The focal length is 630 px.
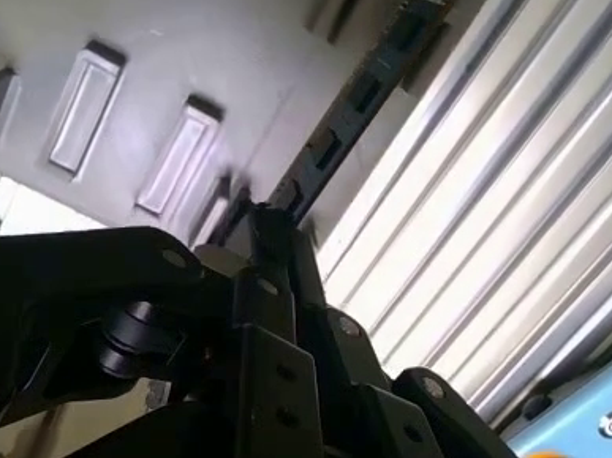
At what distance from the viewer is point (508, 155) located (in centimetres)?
30.4

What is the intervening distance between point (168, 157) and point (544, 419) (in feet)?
0.755

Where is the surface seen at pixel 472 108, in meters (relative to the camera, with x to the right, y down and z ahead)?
(0.074, -0.054, 0.294)

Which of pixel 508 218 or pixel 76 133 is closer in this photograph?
pixel 76 133

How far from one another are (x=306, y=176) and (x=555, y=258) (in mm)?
208

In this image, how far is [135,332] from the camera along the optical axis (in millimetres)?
100

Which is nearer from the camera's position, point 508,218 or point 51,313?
point 51,313

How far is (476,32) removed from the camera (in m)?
0.281

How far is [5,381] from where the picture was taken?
0.068 meters

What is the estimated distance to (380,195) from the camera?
1.009 ft

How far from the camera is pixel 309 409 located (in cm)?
8.5

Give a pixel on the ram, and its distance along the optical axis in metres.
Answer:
(370, 79), 0.158 metres

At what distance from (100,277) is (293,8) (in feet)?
0.659

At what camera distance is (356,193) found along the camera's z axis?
29.9cm

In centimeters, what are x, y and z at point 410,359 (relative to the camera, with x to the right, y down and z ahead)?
(5.7, 7.2, 34.6)

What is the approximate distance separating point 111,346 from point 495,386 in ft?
0.986

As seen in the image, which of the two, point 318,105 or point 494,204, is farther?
point 494,204

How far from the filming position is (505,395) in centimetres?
36.1
